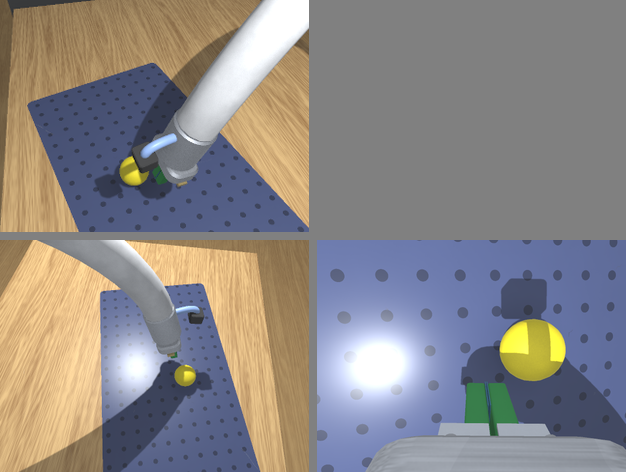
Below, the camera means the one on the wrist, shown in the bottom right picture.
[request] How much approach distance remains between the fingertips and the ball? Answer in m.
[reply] 0.017
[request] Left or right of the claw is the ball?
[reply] right
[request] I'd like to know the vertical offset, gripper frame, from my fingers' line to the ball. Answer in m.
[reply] up 0.026
